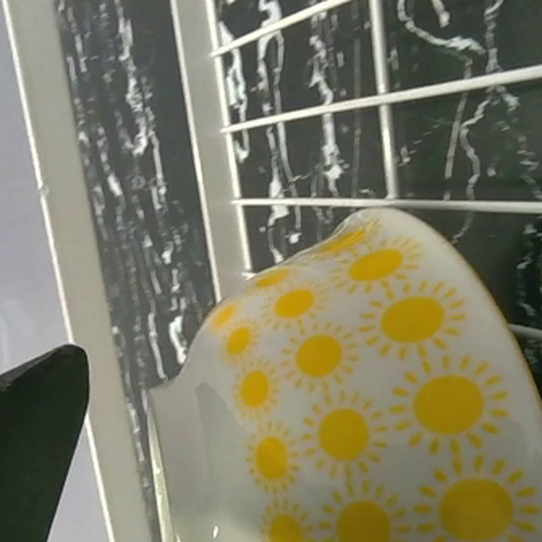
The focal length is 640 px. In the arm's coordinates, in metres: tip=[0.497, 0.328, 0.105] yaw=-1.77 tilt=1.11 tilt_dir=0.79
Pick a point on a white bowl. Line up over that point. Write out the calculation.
White bowl: at (363, 491)
Going straight down, the gripper lands at: (512, 293)
Gap right in the image ≈ 0.055 m (as if seen from straight overhead; perspective puts the point's pixel left of the landing spot)
Gap up in the image ≈ 0.005 m (as if seen from straight overhead; perspective puts the point's pixel below the landing spot)
Image right, in the arm's axes = (cos(yaw), sin(yaw)) = (cos(-1.77), sin(-1.77)) = (-0.198, -0.980)
Image up, in the arm's axes = (-sin(yaw), cos(yaw)) = (0.980, -0.198)
Move = gap right · image right + gap up · image up = 0.055 · (-0.198, -0.980) + 0.005 · (0.980, -0.198) = (-0.006, -0.055) m
New position = tip + move = (0.497, 0.328) + (-0.006, -0.055) = (0.491, 0.273) m
Distance to move = √((-0.006)² + (-0.055)²) = 0.055 m
Lined up to begin with (within 0.02 m)? 0.055 ≥ 0.02, so no
